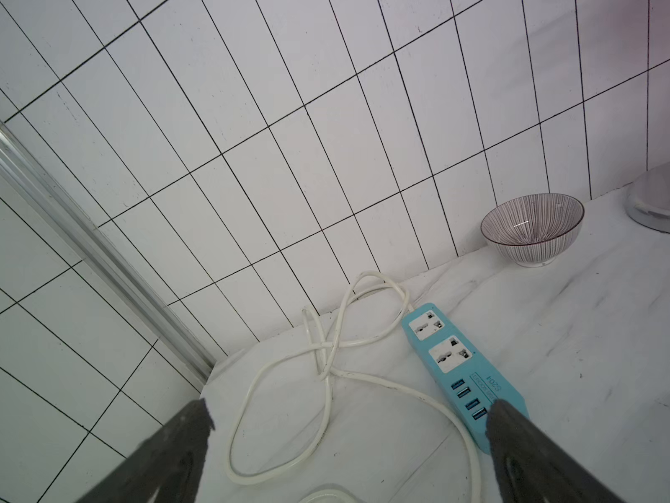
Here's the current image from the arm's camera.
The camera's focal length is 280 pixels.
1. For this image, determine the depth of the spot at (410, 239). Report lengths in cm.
Estimated at 45 cm.
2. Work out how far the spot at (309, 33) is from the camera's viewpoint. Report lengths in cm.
I'd say 34 cm.
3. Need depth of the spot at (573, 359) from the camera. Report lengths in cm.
It's about 25 cm away.
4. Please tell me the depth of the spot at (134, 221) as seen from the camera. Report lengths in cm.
The spot at (134, 221) sits about 44 cm away.
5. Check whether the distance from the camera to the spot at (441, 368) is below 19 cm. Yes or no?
no
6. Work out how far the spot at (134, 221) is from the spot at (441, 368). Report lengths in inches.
The distance is about 19 in.
